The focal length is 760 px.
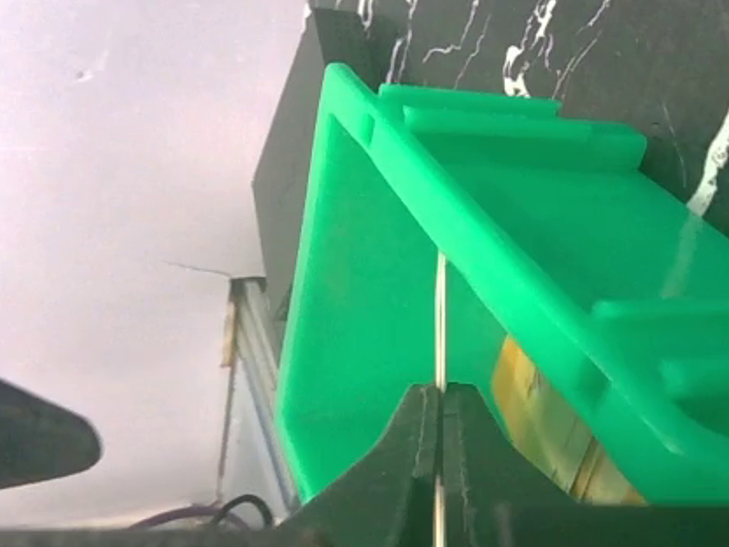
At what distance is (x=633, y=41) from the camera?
200 millimetres

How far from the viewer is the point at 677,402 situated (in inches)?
3.55

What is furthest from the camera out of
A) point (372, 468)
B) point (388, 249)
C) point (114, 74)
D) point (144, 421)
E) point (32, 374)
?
point (144, 421)

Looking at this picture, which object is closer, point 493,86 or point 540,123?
point 540,123

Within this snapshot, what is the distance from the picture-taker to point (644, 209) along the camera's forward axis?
0.169 m

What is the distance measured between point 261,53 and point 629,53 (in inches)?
15.02

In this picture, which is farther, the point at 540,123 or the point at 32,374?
the point at 32,374

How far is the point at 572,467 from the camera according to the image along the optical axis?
8.04 inches

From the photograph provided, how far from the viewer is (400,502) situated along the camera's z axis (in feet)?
0.276

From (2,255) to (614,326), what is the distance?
0.570 metres

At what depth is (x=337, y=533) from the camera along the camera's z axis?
77 mm

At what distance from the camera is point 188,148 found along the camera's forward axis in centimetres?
57.5

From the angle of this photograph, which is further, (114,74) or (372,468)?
(114,74)

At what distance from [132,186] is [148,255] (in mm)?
62

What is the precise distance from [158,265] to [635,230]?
0.521 m

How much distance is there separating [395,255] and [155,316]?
1.575 ft

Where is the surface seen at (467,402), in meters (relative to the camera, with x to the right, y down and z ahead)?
(0.018, 0.022, 0.127)

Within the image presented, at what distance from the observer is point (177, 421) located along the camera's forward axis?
74.1cm

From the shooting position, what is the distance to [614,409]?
9.3cm

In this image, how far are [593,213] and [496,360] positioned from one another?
102 mm

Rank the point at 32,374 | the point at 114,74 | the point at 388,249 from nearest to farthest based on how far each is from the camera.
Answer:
1. the point at 388,249
2. the point at 114,74
3. the point at 32,374

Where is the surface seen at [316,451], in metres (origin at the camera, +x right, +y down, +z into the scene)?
(-0.014, 0.052, 0.225)

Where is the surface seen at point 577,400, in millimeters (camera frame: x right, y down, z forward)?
(29, 17, 99)
